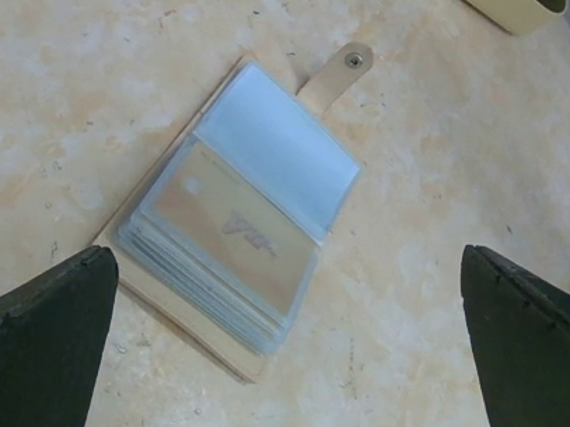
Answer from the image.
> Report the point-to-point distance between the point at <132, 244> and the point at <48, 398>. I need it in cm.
16.8 centimeters
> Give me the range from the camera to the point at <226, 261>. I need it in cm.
28.9 centimeters
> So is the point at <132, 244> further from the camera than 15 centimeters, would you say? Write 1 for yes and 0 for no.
1
